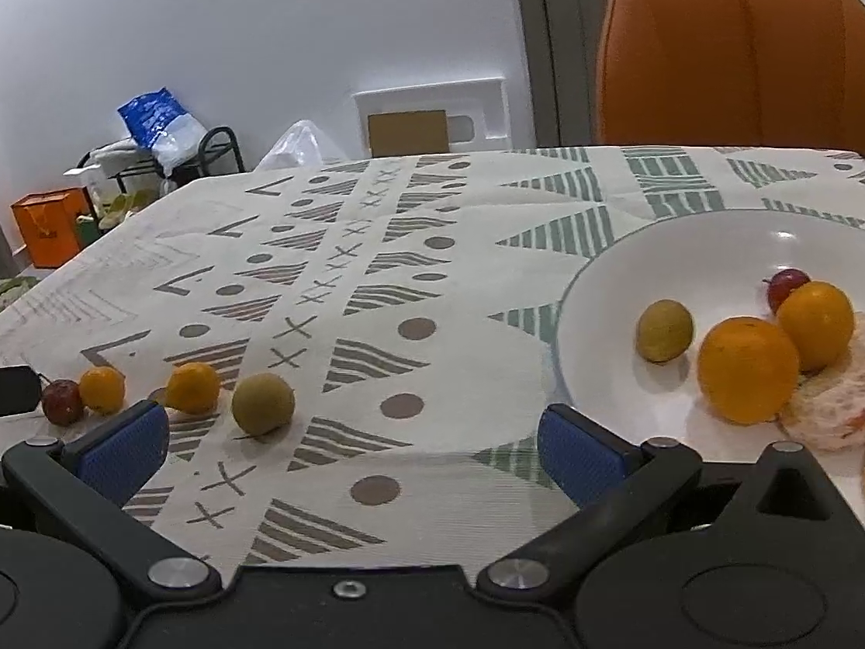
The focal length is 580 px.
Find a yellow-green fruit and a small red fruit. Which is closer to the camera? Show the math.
Yellow-green fruit: at (262, 404), depth ~ 23.9 cm
Small red fruit: at (783, 282), depth ~ 21.1 cm
Compare the depths: 21.1 < 23.9
Closer to the camera: small red fruit
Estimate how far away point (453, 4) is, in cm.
150.9
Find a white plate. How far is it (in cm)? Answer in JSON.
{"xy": [702, 261], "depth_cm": 24.0}
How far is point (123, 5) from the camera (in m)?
1.836
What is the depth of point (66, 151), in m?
2.262
